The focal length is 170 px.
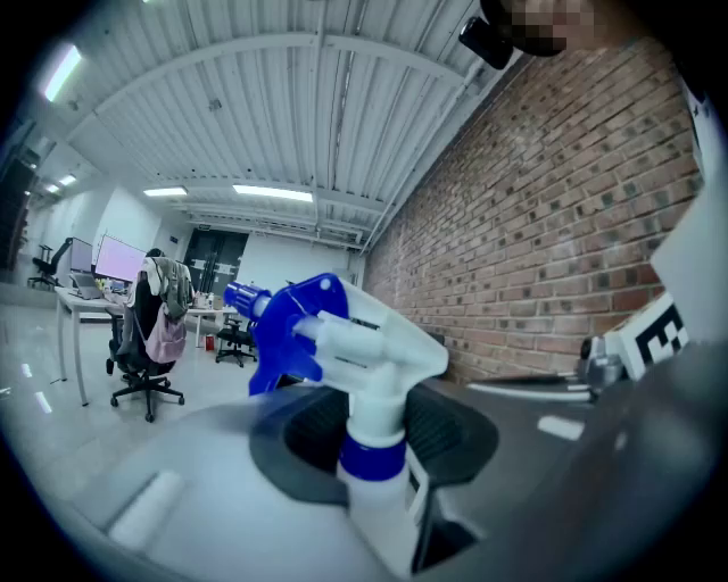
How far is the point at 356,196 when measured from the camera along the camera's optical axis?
2.520m

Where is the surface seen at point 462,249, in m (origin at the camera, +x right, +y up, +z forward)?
(0.550, 0.236, 0.886)

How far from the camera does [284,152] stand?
1701 millimetres

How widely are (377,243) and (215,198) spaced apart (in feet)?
10.938

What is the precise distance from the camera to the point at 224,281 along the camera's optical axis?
334.7 cm

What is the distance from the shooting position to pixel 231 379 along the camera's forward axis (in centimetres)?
160.9

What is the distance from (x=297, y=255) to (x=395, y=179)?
8.357 ft

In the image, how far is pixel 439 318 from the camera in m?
0.982

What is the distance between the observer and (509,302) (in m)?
0.562

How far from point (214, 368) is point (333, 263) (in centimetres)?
293.1

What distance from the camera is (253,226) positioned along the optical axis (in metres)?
3.273

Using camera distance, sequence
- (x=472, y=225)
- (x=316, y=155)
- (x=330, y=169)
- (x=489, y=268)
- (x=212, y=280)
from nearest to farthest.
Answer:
(x=489, y=268) → (x=472, y=225) → (x=316, y=155) → (x=330, y=169) → (x=212, y=280)

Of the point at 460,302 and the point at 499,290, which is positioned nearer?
the point at 499,290

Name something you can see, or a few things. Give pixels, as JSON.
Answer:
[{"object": "spray bottle", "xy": [365, 340]}]

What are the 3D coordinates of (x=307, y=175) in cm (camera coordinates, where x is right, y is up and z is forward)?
(-83.1, 166.4, 213.0)

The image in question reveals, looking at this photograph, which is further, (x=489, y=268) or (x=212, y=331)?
(x=212, y=331)

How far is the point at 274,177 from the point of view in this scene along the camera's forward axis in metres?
2.152

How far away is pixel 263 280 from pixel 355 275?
2037 millimetres
